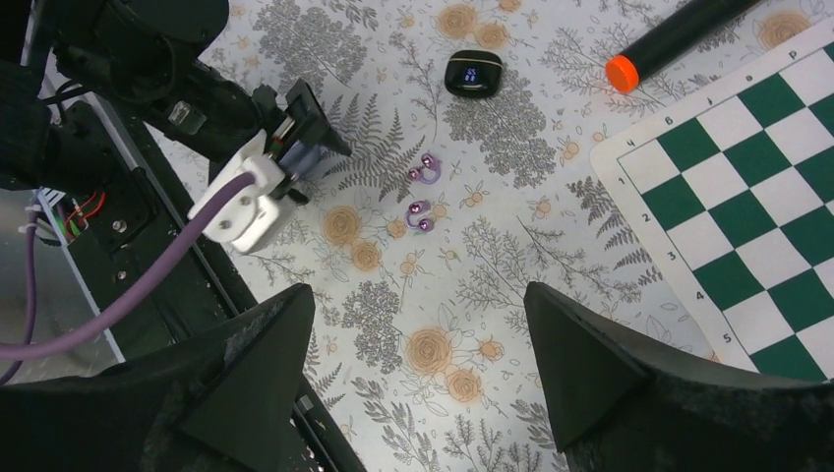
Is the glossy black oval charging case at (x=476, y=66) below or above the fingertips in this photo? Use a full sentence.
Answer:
The glossy black oval charging case at (x=476, y=66) appears above the fingertips in the photo.
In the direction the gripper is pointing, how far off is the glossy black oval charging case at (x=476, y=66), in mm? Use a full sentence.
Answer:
Measured along the approach axis, the fingertips are short of the glossy black oval charging case by 294mm.
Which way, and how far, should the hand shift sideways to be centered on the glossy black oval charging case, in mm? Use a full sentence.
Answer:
Centering the tool tip on the glossy black oval charging case calls for a sideways translation of 52mm to the right.
